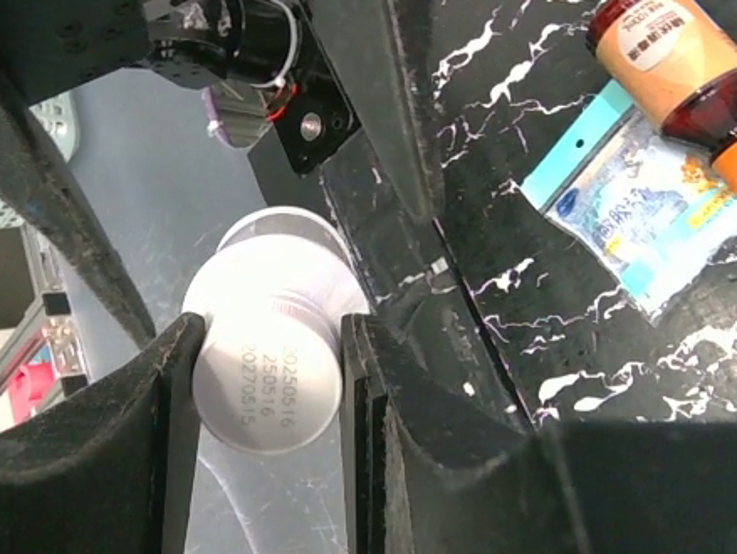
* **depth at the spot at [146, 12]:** 0.169 m
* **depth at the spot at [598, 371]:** 0.350 m
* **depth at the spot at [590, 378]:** 0.354 m
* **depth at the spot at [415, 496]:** 0.071 m
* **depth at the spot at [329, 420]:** 0.127 m
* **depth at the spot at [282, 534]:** 0.519 m
